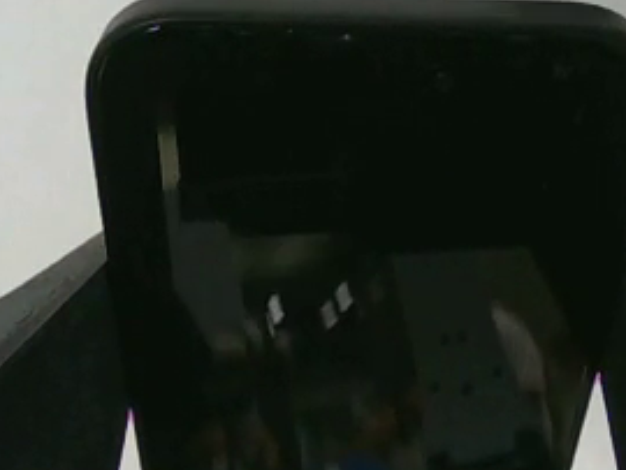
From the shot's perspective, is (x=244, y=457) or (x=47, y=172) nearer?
(x=244, y=457)

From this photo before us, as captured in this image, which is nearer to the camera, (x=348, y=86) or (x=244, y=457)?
(x=348, y=86)

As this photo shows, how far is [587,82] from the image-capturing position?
0.393ft

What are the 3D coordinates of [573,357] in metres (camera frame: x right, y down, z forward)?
(0.040, 0.019, 0.138)

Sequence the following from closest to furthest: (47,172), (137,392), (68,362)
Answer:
(68,362)
(137,392)
(47,172)

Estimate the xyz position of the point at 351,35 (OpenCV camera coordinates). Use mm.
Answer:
(5, -25, 113)

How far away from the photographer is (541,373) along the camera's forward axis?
0.14 m

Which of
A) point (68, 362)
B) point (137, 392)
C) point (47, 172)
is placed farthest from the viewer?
point (47, 172)

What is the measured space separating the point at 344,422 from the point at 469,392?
0.79 inches

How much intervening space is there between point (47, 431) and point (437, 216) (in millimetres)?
57

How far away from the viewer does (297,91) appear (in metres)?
0.12

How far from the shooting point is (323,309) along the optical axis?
133 mm

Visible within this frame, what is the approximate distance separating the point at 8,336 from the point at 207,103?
36 millimetres

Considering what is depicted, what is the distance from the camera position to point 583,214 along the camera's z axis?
0.414 ft

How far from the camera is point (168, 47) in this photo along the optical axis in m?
0.11

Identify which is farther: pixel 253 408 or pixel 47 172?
pixel 47 172

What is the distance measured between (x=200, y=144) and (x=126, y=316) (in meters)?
0.03

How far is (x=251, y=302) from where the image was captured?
132mm

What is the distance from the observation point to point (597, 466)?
310mm

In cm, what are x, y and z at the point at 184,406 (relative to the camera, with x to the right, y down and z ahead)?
(-1.9, 2.6, 14.2)

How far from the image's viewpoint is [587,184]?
0.409 feet

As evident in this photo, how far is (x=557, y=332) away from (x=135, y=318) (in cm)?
6.2
